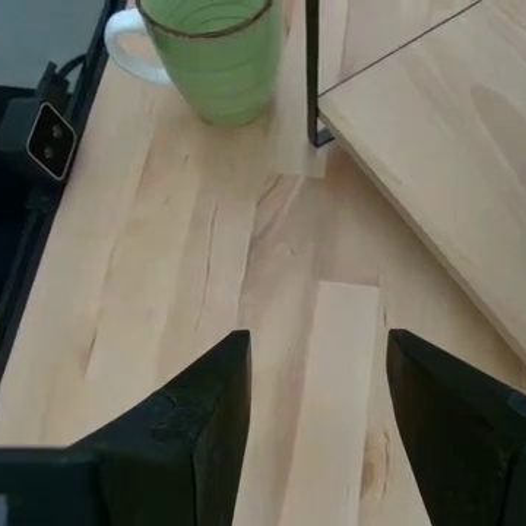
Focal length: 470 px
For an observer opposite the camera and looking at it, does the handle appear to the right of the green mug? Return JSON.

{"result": "yes"}

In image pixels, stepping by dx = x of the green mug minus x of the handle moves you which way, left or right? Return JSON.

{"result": "right"}

